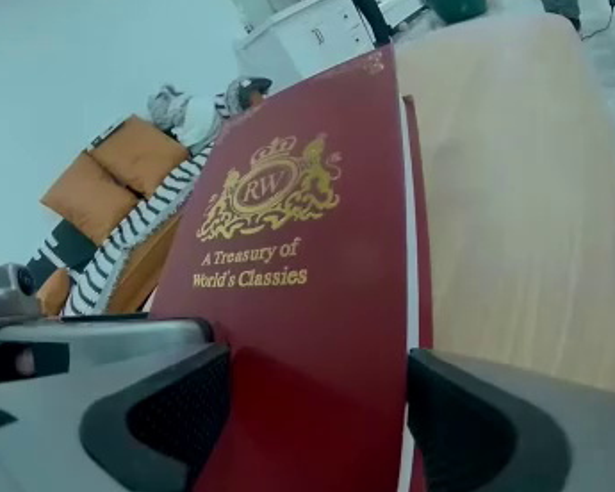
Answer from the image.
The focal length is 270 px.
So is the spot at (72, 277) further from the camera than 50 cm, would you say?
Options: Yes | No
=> Yes
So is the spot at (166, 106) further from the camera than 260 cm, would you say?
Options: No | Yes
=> No
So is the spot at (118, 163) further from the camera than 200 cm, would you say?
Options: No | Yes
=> No
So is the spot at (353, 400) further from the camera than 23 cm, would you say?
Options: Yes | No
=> No
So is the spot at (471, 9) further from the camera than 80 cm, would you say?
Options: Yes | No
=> Yes
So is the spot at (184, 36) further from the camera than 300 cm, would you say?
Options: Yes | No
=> No
